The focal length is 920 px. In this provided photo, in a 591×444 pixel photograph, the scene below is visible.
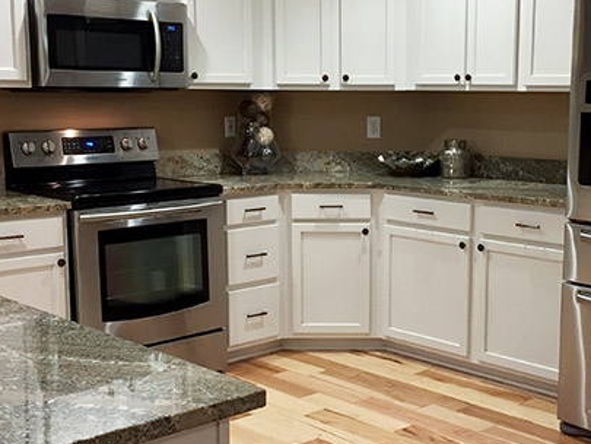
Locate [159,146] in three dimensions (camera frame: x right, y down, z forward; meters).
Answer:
(-0.67, -0.37, 4.66)

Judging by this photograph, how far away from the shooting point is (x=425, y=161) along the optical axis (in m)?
4.67

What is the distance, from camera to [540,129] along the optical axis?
445 centimetres

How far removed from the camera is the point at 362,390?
4044mm

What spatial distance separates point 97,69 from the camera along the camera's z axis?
4.03 metres

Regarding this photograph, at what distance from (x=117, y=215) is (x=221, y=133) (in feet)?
3.90

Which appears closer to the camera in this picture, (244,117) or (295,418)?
(295,418)

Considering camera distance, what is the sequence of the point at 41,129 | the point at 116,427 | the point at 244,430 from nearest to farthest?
1. the point at 116,427
2. the point at 244,430
3. the point at 41,129

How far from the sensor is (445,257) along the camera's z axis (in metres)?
4.22

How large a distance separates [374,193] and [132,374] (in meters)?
3.07

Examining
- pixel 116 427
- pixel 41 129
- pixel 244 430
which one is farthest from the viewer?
pixel 41 129

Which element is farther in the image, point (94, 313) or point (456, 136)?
point (456, 136)

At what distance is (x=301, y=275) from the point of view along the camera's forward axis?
4.55m

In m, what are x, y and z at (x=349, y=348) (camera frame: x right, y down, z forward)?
(0.28, 0.64, 4.68)

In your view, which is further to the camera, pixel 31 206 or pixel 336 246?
pixel 336 246

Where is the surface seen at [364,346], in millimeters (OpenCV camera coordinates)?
(350, 635, 4676)

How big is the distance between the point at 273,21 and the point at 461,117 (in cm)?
111

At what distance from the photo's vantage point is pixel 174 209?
4007mm

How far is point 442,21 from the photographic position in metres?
4.42

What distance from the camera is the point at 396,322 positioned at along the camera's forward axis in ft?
14.8

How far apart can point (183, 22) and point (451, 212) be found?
4.92 ft

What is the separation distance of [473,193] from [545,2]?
899mm

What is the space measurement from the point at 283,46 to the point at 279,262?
108 cm
